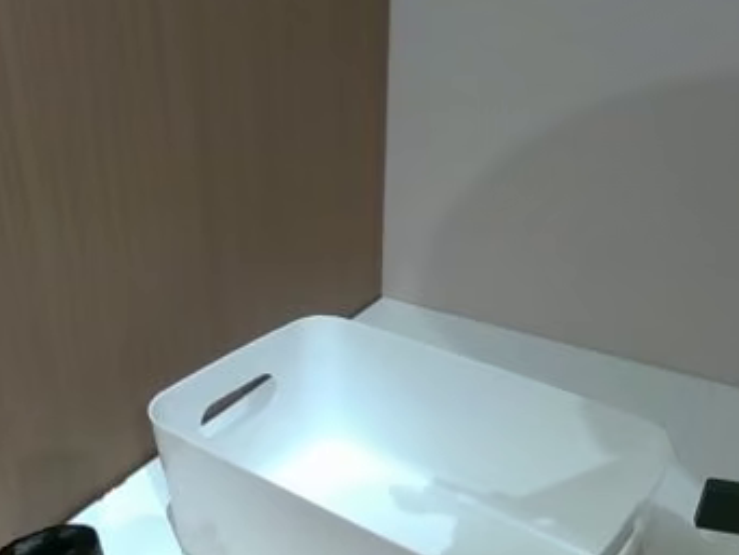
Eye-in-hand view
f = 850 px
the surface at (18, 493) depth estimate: 57.1 cm
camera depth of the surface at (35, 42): 51.5 cm
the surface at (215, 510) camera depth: 53.0 cm
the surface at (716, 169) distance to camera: 76.0 cm
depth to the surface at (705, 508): 30.5 cm
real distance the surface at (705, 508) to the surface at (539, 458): 29.5 cm
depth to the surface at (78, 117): 55.6 cm
